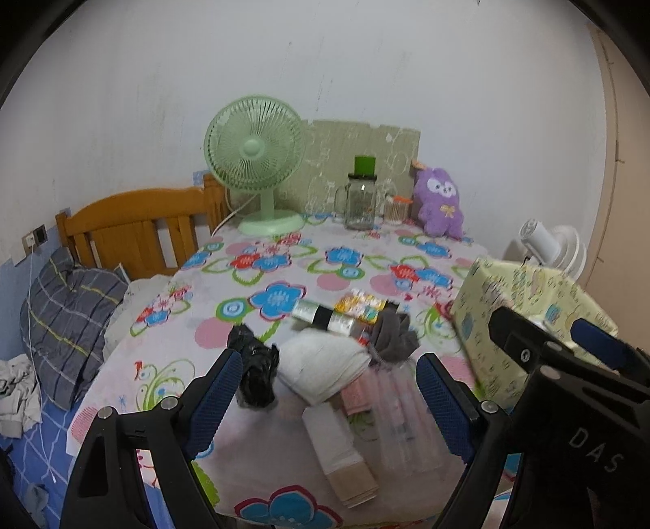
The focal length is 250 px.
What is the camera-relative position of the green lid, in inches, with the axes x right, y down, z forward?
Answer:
(3.4, -11.3, 21.4)
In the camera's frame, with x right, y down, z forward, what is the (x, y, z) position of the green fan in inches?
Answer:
(-5.7, -10.6, 16.6)
